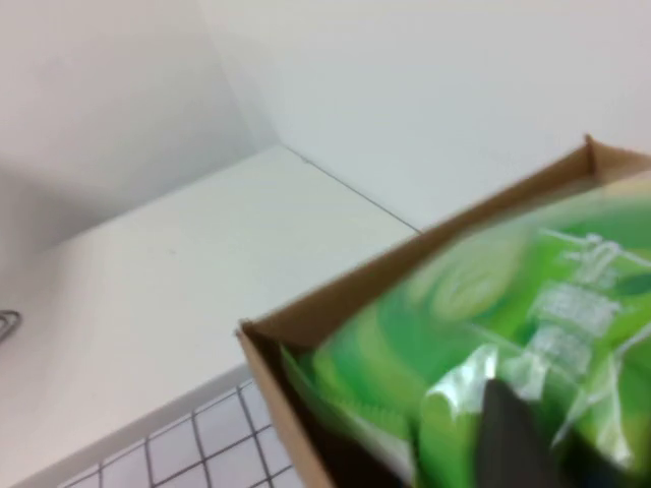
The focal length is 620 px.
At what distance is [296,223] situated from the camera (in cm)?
79.3

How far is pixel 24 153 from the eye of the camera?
3.370 feet

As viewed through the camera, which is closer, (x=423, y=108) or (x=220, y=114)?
(x=423, y=108)

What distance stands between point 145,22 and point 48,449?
0.708m

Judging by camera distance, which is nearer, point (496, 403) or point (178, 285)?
point (496, 403)

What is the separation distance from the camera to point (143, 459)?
458 mm

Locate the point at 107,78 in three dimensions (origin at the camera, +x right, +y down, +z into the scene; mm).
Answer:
(-352, -293, 1015)

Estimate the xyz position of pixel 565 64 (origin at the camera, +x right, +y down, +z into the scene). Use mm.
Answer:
(125, -100, 322)

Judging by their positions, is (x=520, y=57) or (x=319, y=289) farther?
(x=520, y=57)

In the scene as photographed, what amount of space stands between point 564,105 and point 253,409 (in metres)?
0.295

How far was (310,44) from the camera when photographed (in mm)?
638

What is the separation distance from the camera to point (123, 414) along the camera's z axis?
562 mm

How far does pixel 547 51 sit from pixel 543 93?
26 mm

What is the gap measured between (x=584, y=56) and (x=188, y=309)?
1.662ft

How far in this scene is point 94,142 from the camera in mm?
1055

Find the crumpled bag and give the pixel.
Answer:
(509, 305)

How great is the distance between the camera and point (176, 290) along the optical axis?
2.471 ft

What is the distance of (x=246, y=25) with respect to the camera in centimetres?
81.6
